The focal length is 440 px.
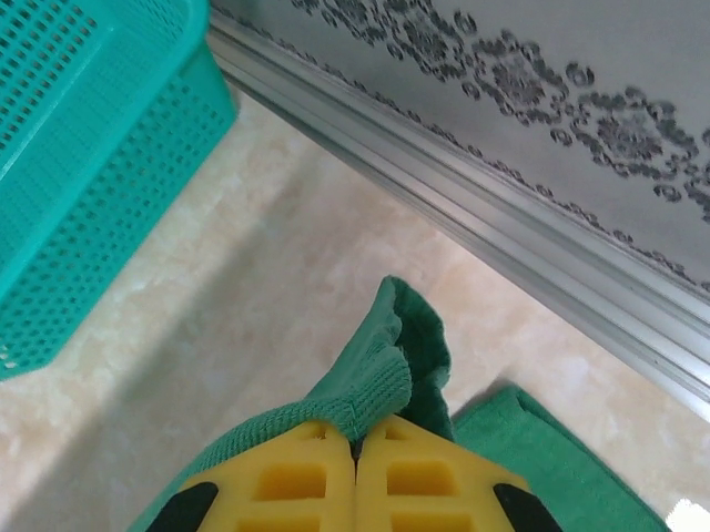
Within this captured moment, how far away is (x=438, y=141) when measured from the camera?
35.1 centimetres

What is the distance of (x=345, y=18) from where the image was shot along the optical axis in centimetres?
28.5

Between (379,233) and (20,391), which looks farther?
(20,391)

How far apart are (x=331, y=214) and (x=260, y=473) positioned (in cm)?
26.5

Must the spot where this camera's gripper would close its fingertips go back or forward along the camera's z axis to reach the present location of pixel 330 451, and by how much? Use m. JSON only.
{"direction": "back", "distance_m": 0.021}

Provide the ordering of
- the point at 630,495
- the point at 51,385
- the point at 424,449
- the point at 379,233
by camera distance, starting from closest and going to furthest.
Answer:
1. the point at 424,449
2. the point at 630,495
3. the point at 379,233
4. the point at 51,385

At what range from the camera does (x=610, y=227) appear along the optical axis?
0.291m

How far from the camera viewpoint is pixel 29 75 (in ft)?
1.325

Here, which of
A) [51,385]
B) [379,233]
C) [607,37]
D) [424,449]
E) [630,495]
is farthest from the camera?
[51,385]

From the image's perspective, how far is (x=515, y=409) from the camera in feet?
0.827

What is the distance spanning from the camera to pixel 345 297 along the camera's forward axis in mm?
306

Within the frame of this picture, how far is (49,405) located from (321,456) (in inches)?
15.68

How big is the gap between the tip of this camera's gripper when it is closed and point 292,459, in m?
0.026

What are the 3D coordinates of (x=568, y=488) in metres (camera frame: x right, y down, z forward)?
(0.118, 0.120, 0.239)

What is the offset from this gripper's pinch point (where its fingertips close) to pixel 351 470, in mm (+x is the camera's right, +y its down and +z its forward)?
(-1, -5, -26)

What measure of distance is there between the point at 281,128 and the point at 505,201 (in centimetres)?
18.4

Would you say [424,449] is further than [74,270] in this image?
No

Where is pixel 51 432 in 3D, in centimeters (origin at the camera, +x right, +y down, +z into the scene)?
(-25.3, 13.5, 36.0)

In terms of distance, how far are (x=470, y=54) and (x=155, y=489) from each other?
359mm

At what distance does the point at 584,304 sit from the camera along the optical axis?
0.888ft

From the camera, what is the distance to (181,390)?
0.331 metres

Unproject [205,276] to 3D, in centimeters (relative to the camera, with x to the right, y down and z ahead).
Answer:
(-11.8, 0.5, 34.4)

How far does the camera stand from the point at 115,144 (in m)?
0.255

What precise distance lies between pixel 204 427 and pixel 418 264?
0.196 m

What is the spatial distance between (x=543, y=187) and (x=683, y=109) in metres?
0.141

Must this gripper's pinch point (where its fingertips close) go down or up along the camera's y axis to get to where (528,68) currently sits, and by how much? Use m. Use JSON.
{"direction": "up", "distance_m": 0.132}

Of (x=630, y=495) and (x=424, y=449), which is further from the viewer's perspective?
(x=630, y=495)
